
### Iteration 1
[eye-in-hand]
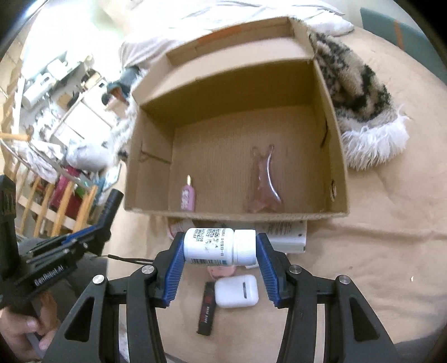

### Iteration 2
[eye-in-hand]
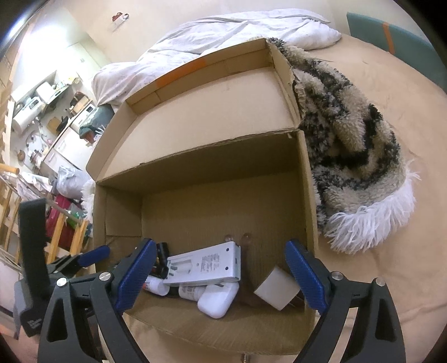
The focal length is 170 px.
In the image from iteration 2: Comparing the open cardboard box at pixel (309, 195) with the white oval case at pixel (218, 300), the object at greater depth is the white oval case.
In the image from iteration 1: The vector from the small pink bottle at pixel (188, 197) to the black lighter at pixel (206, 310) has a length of 18.0 cm.
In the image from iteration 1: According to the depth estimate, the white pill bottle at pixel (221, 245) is 10.0 cm from the camera.
